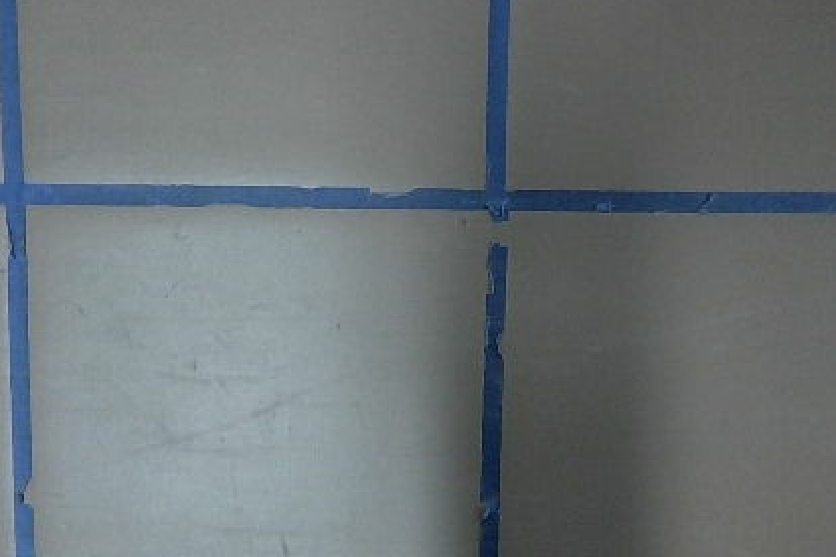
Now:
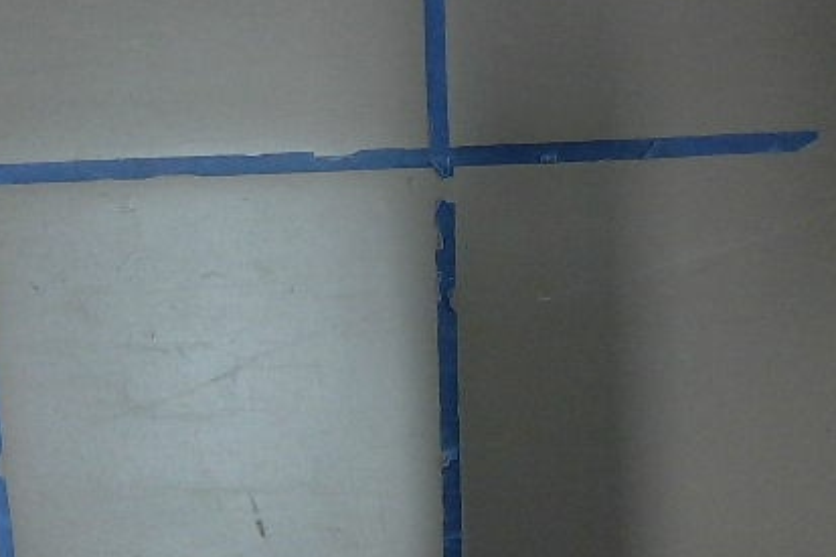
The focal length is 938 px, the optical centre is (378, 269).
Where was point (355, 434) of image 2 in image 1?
[393, 478]
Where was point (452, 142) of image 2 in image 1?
[508, 186]
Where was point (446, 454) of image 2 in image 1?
[484, 505]
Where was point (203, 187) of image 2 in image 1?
[256, 218]
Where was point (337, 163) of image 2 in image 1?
[392, 200]
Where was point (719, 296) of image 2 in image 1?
[771, 356]
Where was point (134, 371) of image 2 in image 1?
[173, 401]
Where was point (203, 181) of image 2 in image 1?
[257, 212]
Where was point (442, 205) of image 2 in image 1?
[494, 249]
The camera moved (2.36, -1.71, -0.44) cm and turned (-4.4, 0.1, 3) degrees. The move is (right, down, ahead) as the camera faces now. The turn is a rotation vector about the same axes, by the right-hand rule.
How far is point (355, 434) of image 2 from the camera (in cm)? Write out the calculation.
Match in image 1: (393, 478)
Lens distortion: small
Without the rotation = (393, 478) rotated by (4.4, -0.1, -3) degrees = (400, 403)
Shift in x = 400 − 355 = 45 px
Pixels from centre = 400 − 378 = 22 px
Depth = (focal length × move right − pixels from centre × move ahead) / shift = (938 × 2.36 − 22 × (-0.44)) / 45 = (2213.68 − (-9.68)) / 45 = 2223.36 / 45 = 49.4 cm
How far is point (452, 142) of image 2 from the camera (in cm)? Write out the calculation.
Match in image 1: (508, 186)
Lens distortion: small
Without the rotation = (508, 186) rotated by (4.4, -0.1, -3) degrees = (501, 106)
Shift in x = 501 − 452 = 49 px
Pixels from centre = 501 − 378 = 123 px
Depth = (focal length × move right − pixels from centre × move ahead) / shift = (938 × 2.36 − 123 × (-0.44)) / 49 = (2213.68 − (-54.12)) / 49 = 2267.8 / 49 = 46.3 cm
